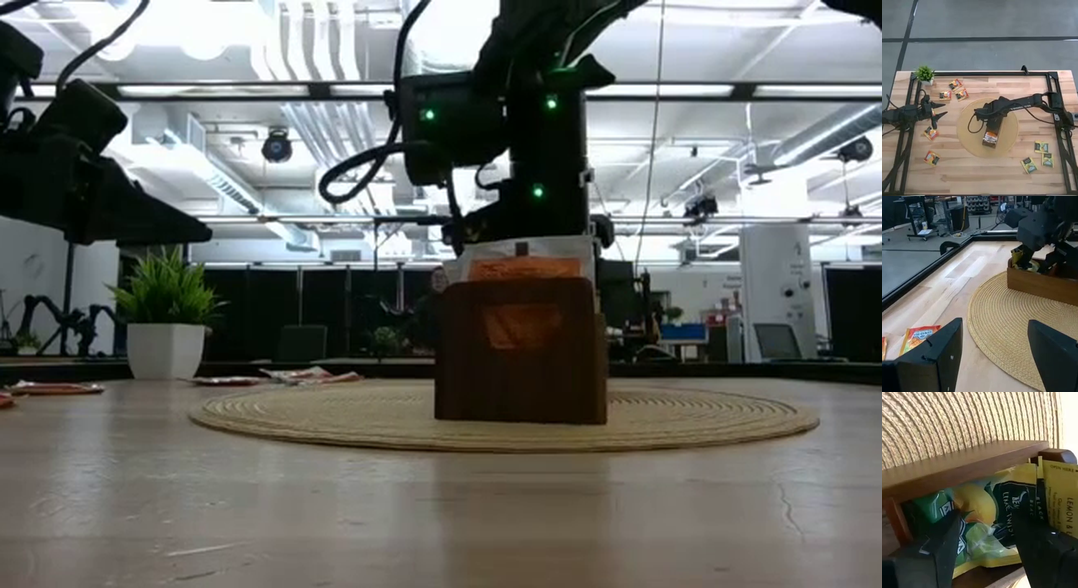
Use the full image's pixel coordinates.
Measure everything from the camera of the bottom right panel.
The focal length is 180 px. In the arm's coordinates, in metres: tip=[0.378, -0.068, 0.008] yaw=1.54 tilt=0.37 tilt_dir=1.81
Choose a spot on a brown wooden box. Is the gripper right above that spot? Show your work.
Brown wooden box: pixel (935, 474)
Where the gripper would land: (989, 519)
Gap right in the image ~ -0.033 m
Gap up in the image ~ 0.032 m
Image right, in the arm's axes = (cos(yaw), sin(yaw)) = (cos(1.54), sin(1.54)) = (0.031, 1.000)
Image up, in the arm's axes = (-sin(yaw), cos(yaw)) = (-1.000, 0.031)
Move = gap right * image right + gap up * image up = -0.033 * (0.031, 1.000) + 0.032 * (-1.000, 0.031) = (-0.033, -0.032) m
New position = tip + move = (0.378, -0.068) + (-0.033, -0.032) = (0.345, -0.100) m
Distance to move = sqrt((-0.033)**2 + (-0.032)**2) = 0.046 m
Lined up (within 0.02 m)? 0.046 >= 0.02, so no
